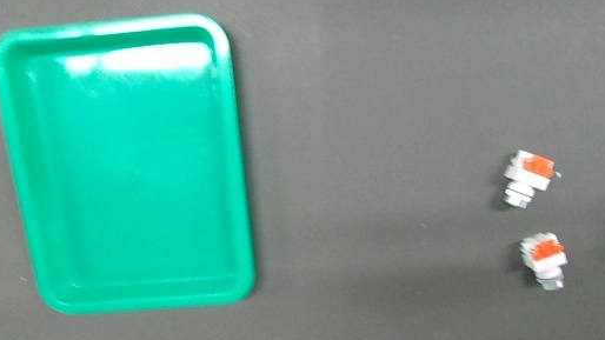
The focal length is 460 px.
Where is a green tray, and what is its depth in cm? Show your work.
Location: (127, 166)
Opposite edges: (106, 21), (140, 309)
Span in pixels = √((140 − 106)² + (309 − 21)²) = 290 px
Physical span ≈ 33.5 cm
Depth = focal length × physical span ÷ span in pixels = 460 × 33.5 ÷ 290 = 53.1 cm
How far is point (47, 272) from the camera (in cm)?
55.2
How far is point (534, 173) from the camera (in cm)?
51.2
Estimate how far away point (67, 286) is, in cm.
57.2
